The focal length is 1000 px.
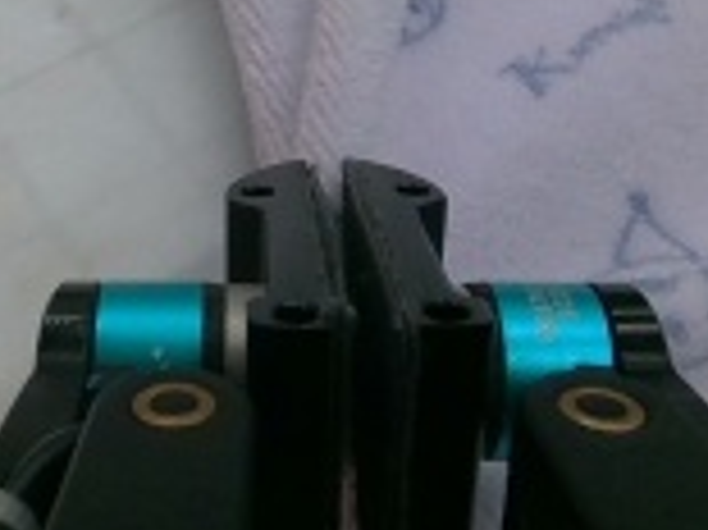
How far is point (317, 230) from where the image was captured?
0.303ft

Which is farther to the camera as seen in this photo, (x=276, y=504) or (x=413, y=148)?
(x=413, y=148)

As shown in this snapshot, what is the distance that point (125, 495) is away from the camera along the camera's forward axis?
6.1cm

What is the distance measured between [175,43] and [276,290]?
0.074 m

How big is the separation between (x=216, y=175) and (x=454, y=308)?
0.059 metres

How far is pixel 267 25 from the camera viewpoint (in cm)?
12.9

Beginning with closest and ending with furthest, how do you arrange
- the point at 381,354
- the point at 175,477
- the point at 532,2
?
1. the point at 175,477
2. the point at 381,354
3. the point at 532,2

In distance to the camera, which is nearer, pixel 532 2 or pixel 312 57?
pixel 312 57

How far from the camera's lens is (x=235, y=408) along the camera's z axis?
0.229 ft

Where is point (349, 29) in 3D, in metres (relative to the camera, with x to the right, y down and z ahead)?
(-0.001, -0.030, 0.126)

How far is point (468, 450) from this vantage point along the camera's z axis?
8.0 cm

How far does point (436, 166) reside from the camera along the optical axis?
0.128 m

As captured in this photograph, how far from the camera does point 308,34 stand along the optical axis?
0.129m

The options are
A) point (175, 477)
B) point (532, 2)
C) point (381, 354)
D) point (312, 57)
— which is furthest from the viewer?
point (532, 2)

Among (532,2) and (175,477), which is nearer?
(175,477)

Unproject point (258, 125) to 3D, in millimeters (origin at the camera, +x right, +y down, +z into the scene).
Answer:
(-12, -17, 123)

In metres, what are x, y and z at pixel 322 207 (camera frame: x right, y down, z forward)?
(-0.003, -0.006, 0.099)

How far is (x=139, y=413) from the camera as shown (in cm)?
6.8

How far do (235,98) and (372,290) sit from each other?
0.191 ft

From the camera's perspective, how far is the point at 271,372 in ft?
0.255

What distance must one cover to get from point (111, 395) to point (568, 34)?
3.98 inches

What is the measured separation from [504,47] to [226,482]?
0.320 feet

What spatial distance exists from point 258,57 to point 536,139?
38mm
